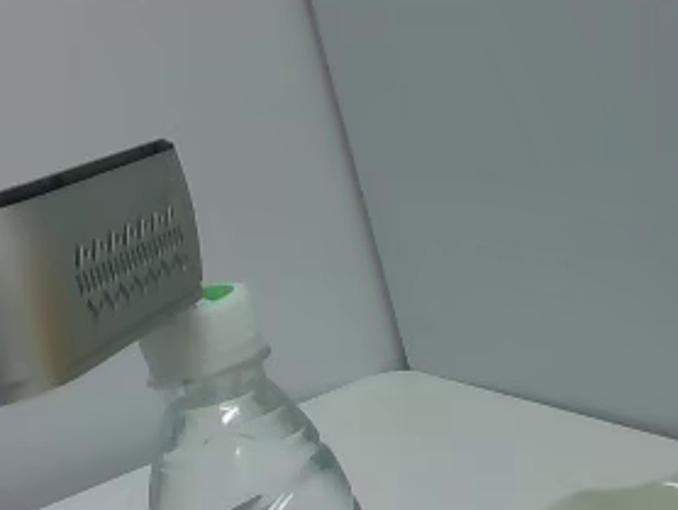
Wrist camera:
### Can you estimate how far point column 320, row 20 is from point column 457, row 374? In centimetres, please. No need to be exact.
22

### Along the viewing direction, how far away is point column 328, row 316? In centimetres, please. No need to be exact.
89

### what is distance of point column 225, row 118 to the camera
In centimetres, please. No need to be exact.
86

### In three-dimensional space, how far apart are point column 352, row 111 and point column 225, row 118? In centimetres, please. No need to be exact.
7

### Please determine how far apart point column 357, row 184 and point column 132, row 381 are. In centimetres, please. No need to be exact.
18

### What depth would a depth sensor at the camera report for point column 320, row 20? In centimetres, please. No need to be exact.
86

